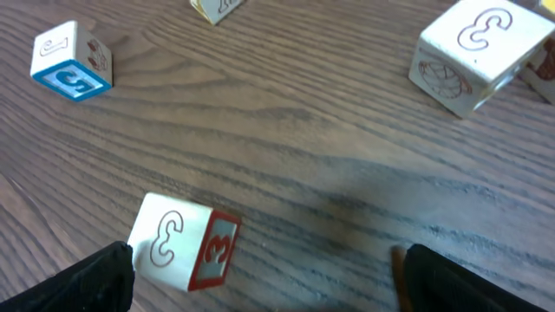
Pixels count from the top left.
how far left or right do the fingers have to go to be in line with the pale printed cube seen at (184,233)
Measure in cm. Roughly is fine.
left: 3
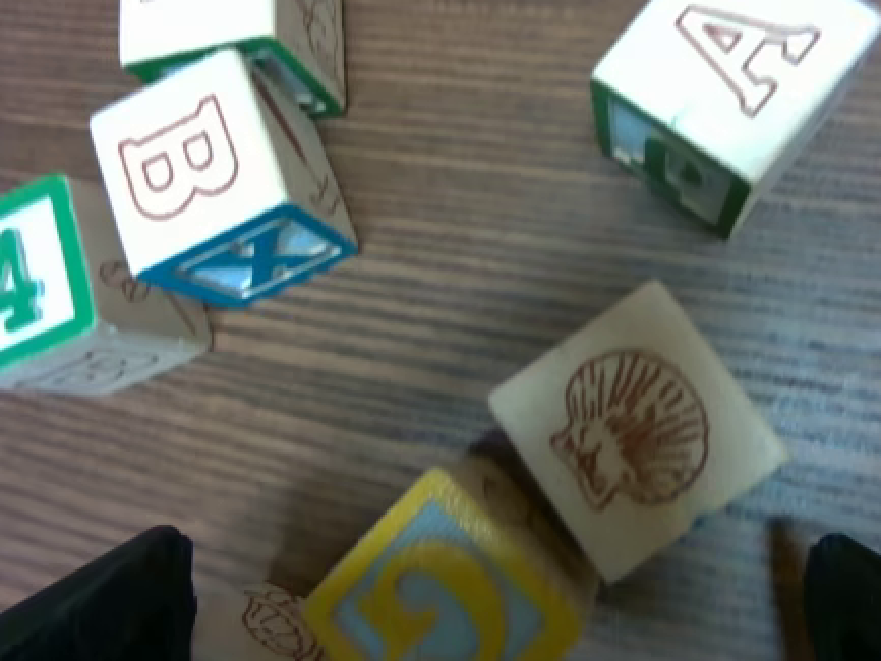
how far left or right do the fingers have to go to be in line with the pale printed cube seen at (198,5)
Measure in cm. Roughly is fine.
left: 5
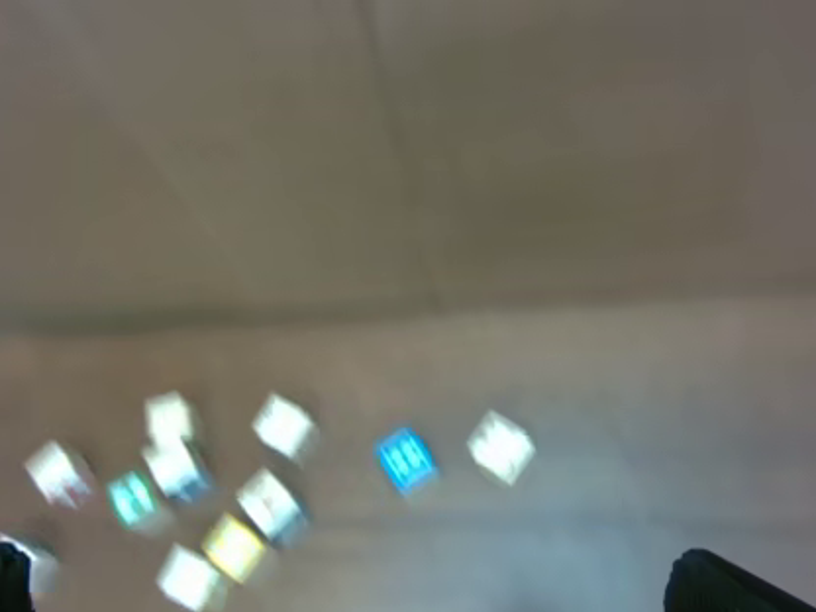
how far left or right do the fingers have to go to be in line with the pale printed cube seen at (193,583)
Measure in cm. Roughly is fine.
left: 12
